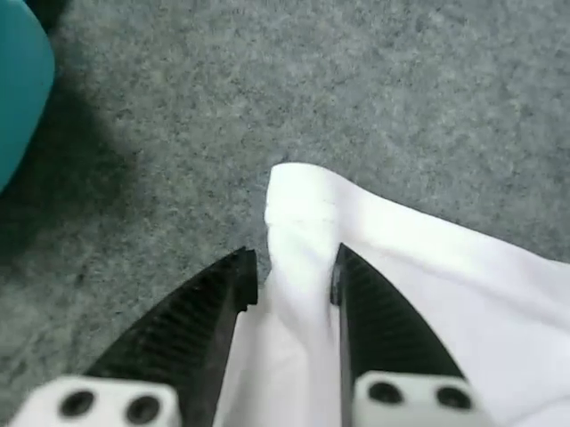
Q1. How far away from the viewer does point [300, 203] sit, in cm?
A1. 14.2 cm or so.

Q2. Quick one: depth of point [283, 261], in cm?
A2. Roughly 13.7 cm from the viewpoint.

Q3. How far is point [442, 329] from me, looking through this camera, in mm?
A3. 136 mm or so.

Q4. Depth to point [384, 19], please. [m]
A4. Close to 0.157 m.

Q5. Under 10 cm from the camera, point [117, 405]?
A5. Yes.

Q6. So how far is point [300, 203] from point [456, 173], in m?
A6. I get 0.060 m.

